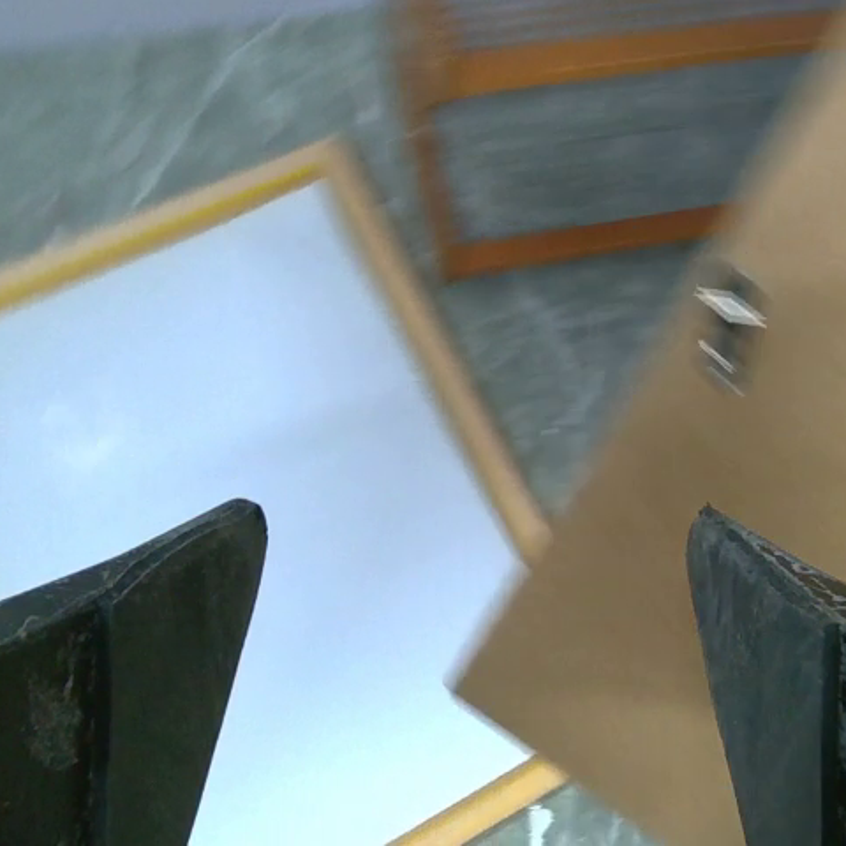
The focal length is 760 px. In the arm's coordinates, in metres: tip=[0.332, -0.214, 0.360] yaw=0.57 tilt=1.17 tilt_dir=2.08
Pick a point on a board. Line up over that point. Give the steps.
Board: at (201, 362)
Going straight down, the gripper lands at: (414, 605)
Error right in the picture ≈ -0.144 m
Error up in the picture ≈ 0.151 m
Picture right, in the arm's axes = (cos(yaw), sin(yaw)) = (cos(0.57), sin(0.57)) = (0.842, 0.540)
Picture up, in the arm's axes = (-sin(yaw), cos(yaw)) = (-0.540, 0.842)
Move = error right · picture right + error up · picture up = -0.144 · (0.842, 0.540) + 0.151 · (-0.540, 0.842) = (-0.203, 0.049) m
Goal = tip + move = (0.332, -0.214) + (-0.203, 0.049) = (0.129, -0.165) m
Distance to move = √((-0.203)² + 0.049²) = 0.209 m
Lined up already (within 0.02 m)? 0.209 ≥ 0.02, so no
